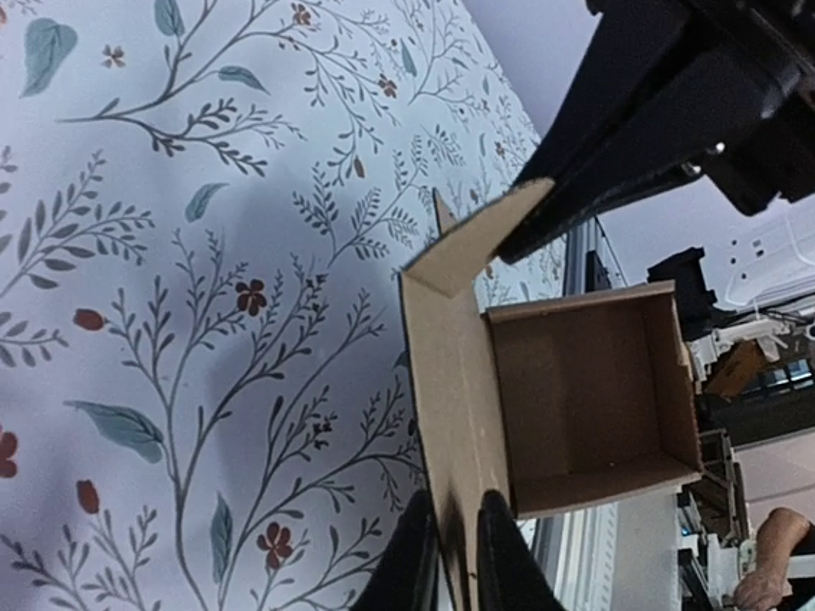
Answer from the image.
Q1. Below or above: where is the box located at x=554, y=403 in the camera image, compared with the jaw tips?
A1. above

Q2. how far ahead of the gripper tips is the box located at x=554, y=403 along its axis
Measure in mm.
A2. 155 mm

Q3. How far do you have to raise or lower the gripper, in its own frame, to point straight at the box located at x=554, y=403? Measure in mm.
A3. down: 108 mm

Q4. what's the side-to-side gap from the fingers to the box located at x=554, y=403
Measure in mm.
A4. right: 57 mm

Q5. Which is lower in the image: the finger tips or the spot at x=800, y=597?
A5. the spot at x=800, y=597

